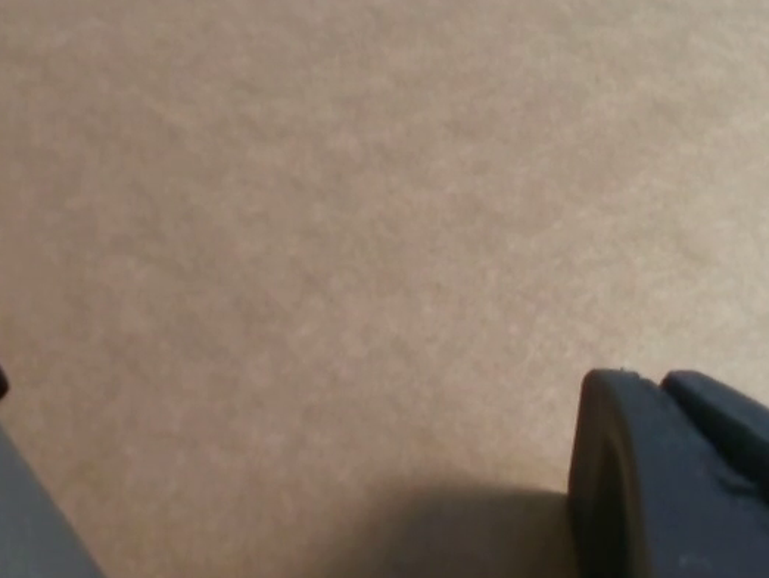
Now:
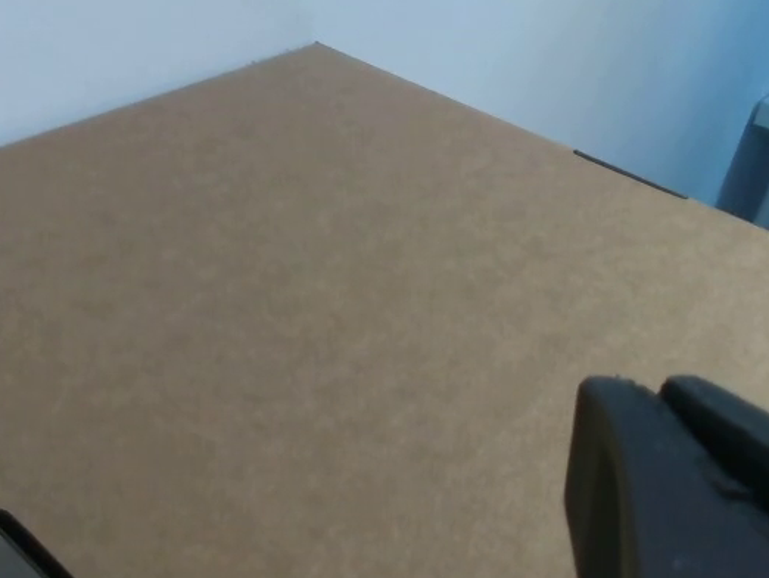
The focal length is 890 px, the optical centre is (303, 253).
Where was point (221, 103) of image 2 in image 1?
out of view
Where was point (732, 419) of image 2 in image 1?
on the gripper
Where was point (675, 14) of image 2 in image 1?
out of view
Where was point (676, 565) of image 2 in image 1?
on the gripper
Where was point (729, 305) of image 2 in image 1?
out of view
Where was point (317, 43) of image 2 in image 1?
out of view
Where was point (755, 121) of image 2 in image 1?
out of view
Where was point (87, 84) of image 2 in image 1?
out of view
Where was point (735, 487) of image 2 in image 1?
on the gripper
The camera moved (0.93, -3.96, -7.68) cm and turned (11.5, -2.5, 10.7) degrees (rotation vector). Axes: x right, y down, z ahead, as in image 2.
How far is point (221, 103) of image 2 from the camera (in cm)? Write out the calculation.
Same point in image 1: out of view, so can't triangulate
Estimated depth: about 42.3 cm
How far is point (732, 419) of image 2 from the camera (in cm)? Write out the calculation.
Same point in image 1: it moves with the camera, so can't triangulate
Estimated depth: about 10.3 cm
